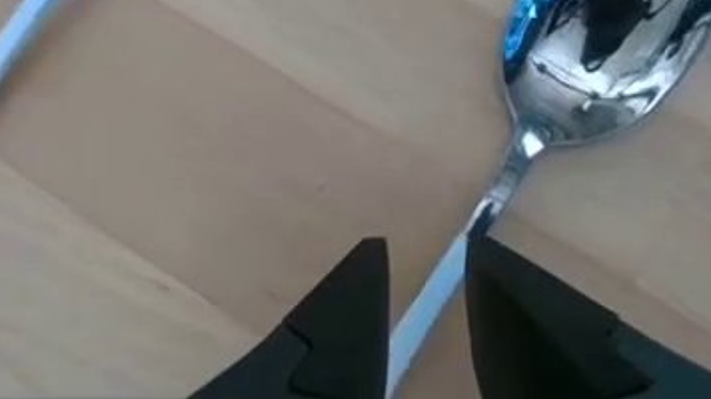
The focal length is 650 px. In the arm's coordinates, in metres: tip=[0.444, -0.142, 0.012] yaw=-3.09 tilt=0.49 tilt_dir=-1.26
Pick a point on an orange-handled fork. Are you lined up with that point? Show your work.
Orange-handled fork: pixel (18, 32)
Spot straight below the gripper: (442, 262)
Gap right in the picture ≈ -0.088 m
Gap up in the picture ≈ 0.047 m
Picture right, in the arm's axes = (cos(yaw), sin(yaw)) = (cos(-3.09), sin(-3.09)) = (-0.999, -0.052)
Picture up, in the arm's axes = (-sin(yaw), cos(yaw)) = (0.052, -0.999)
Move = gap right * picture right + gap up * picture up = -0.088 * (-0.999, -0.052) + 0.047 * (0.052, -0.999) = (0.090, -0.042) m
Target = tip + move = (0.444, -0.142) + (0.090, -0.042) = (0.534, -0.184) m
Length of the move = sqrt(0.090^2 + (-0.042)^2) = 0.099 m
Lined up (within 0.02 m)? 0.099 >= 0.02, so no
